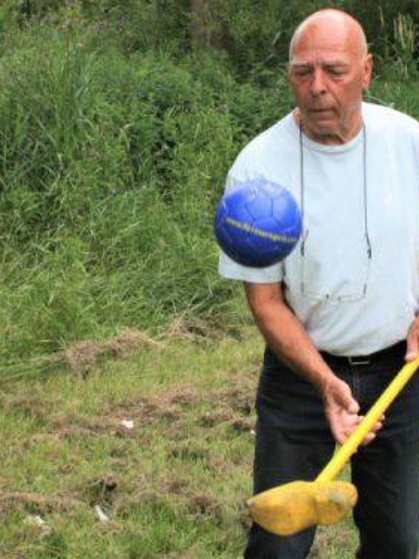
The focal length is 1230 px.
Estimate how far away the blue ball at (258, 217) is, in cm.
288.7
